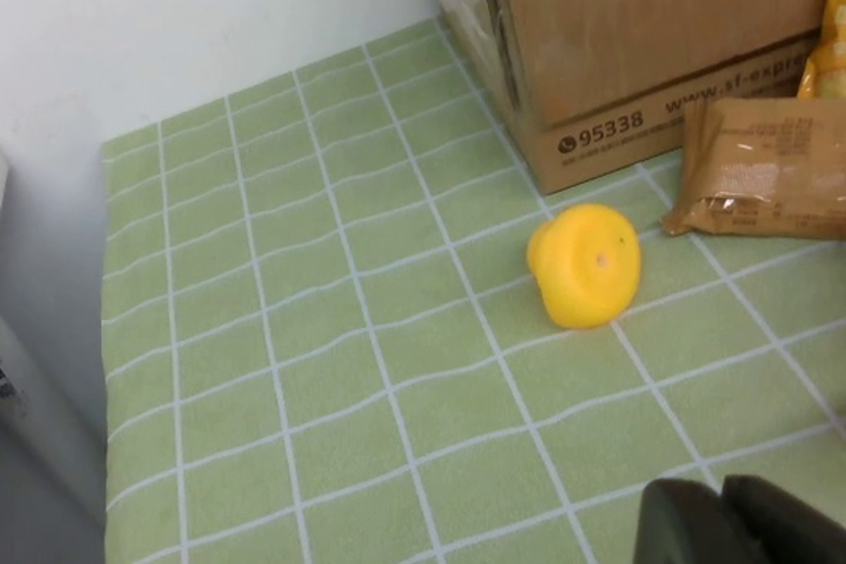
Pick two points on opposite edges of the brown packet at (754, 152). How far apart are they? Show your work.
Actual span ~ 5.5 cm
Edge pixels: (753, 235), (756, 100)
Span in the image = sqrt((756 - 753)**2 + (235 - 100)**2) = 135 px
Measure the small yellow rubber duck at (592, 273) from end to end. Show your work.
Actual span ~ 4.8 cm
Edge pixels: (566, 209), (611, 320)
Span in the image = sqrt((611 - 566)**2 + (320 - 209)**2) = 120 px
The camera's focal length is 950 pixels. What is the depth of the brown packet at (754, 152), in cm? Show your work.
Depth = focal length * actual span / span in the image = 950 * 5.5 / 135 = 38.7 cm
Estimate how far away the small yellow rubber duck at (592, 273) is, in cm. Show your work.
Depth = focal length * actual span / span in the image = 950 * 4.8 / 120 = 38.0 cm
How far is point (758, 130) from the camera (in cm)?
39.4
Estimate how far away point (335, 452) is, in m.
0.393
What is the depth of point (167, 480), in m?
0.411
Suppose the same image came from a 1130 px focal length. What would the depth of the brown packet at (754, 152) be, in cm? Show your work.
Depth = focal length * actual span / span in the image = 1130 * 5.5 / 135 = 46.0 cm
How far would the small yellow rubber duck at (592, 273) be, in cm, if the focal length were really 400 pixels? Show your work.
Depth = focal length * actual span / span in the image = 400 * 4.8 / 120 = 16.0 cm
